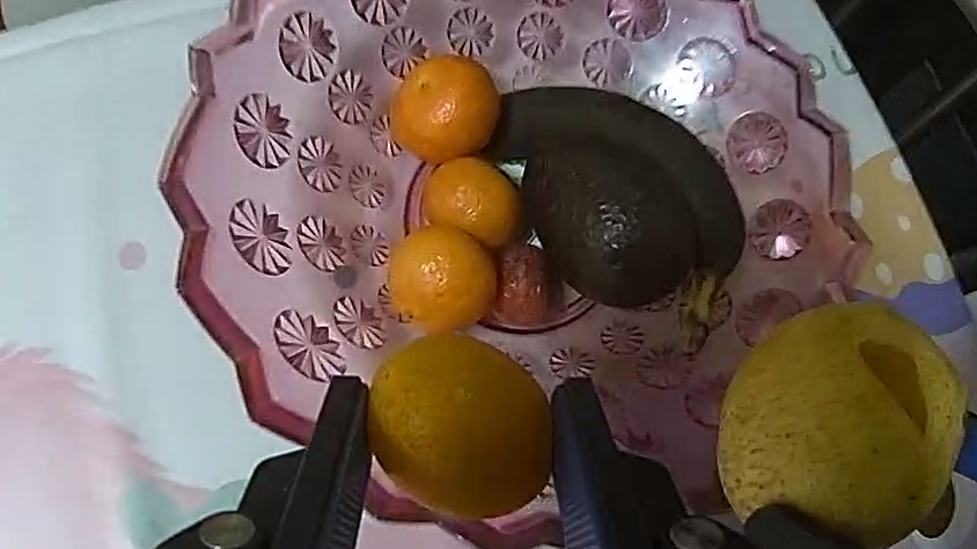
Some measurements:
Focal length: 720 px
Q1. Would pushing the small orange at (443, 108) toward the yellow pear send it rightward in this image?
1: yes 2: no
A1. 1

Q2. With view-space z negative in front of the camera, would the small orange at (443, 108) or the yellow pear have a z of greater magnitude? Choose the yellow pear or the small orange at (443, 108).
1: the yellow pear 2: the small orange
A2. 2

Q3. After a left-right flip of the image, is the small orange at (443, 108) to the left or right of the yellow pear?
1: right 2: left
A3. 1

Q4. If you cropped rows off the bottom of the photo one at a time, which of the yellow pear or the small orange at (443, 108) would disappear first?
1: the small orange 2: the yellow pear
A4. 2

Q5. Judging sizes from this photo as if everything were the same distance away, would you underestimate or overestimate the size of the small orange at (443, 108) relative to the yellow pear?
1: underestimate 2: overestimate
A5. 1

